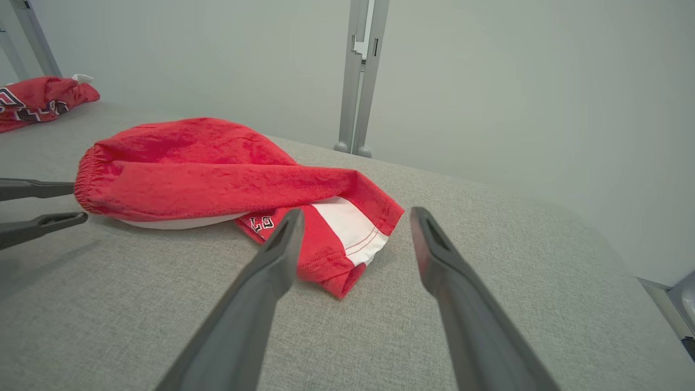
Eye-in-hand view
what is distance of pixel <239, 310> to the camera
I need it in cm. Roughly is fine. Say it as you would aloud.
Answer: Seven centimetres
What's the camera depth reading for the metal post at <353, 76> (cm)? Roughly is fine. Say it as you would aloud.
Answer: Sixty-five centimetres
depth of pixel <61, 156>
I need it in cm. Roughly is fine. Say it as you would aloud.
Answer: Thirty-three centimetres
Camera-wise, pixel <397, 84> or pixel <89, 118>, which is closer?
Answer: Pixel <89, 118>
What's the depth to pixel <389, 155> (cm)? Roughly is fine. Say it as you would aloud.
Answer: Seventy-four centimetres
how far away is pixel <632, 240> from the camera in this shot
I need it in cm. Roughly is fine. Say it as you would aloud.
Answer: Sixty-nine centimetres
What's the depth to pixel <643, 229> (cm)? Roughly is fine. Say it as you would aloud.
Answer: Sixty-seven centimetres
